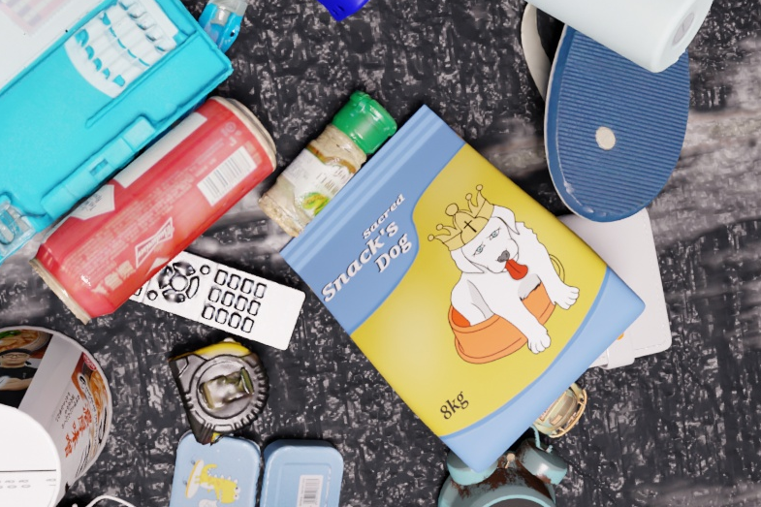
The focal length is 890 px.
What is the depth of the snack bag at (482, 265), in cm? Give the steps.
Edge pixels: (350, 179), (566, 390)
Real span ≈ 20.8 cm
Span in pixels = √((566 − 350)² + (390 − 179)²) = 302 px
Distance = focal length × real span / span in pixels = 890 × 20.8 / 302 = 61.3 cm
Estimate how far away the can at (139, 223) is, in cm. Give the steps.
Edge pixels: (55, 293), (255, 116)
Real span ≈ 17.7 cm
Span in pixels = √((255 − 55)² + (293 − 116)²) = 267 px
Distance = focal length × real span / span in pixels = 890 × 17.7 / 267 = 59.0 cm
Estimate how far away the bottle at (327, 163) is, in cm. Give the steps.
Edge pixels: (380, 104), (271, 219)
Real span ≈ 11.3 cm
Span in pixels = √((380 − 271)² + (219 − 104)²) = 158 px
Distance = focal length × real span / span in pixels = 890 × 11.3 / 158 = 63.7 cm
